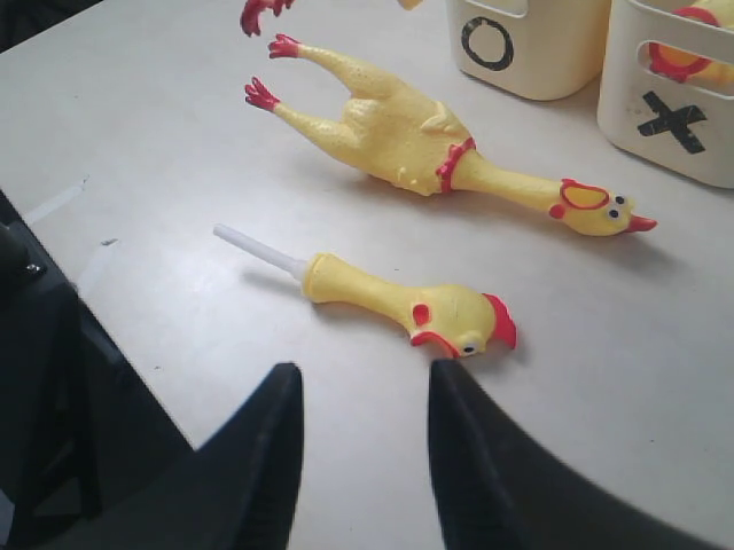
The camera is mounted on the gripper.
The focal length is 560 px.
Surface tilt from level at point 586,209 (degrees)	83
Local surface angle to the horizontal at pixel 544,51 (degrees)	84
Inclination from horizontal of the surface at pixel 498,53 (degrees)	87
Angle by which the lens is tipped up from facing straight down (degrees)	37
